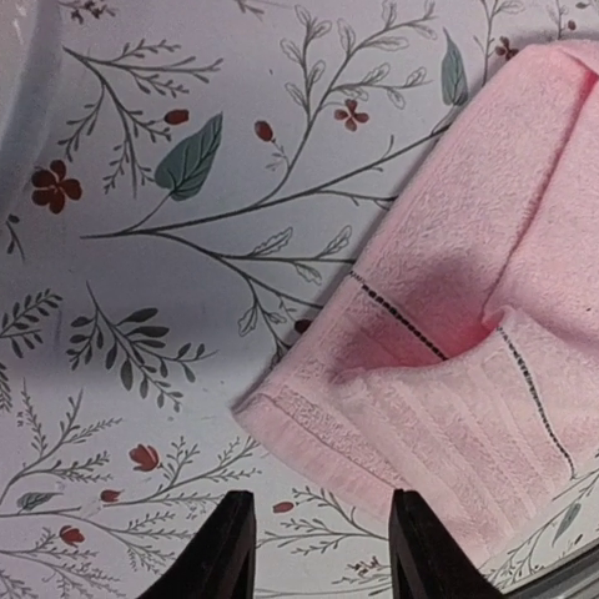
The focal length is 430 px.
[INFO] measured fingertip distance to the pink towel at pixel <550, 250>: 15 cm
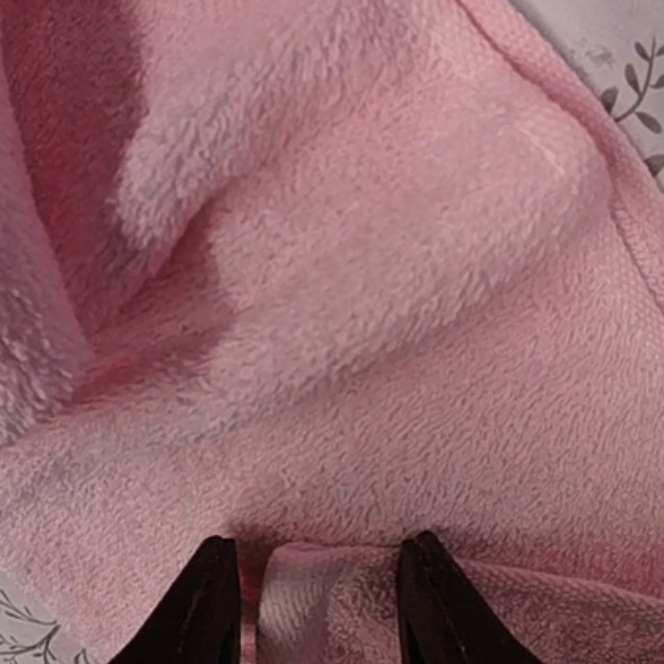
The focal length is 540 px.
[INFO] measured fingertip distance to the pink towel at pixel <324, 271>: 6 cm
